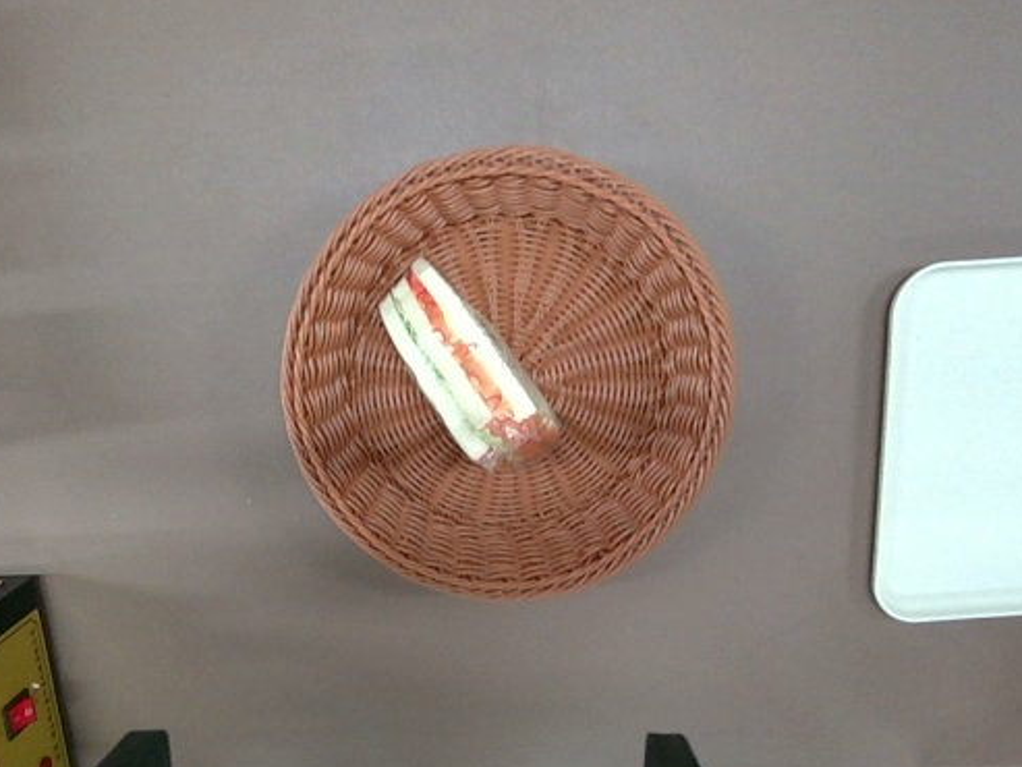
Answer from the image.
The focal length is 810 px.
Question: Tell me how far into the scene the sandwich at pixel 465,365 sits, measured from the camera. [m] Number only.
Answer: 0.472

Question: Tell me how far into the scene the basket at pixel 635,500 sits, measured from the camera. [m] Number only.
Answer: 0.559

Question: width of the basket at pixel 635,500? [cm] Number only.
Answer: 29.1

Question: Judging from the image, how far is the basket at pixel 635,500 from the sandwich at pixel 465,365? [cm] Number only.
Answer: 16.7

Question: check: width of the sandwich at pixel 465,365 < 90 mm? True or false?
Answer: True

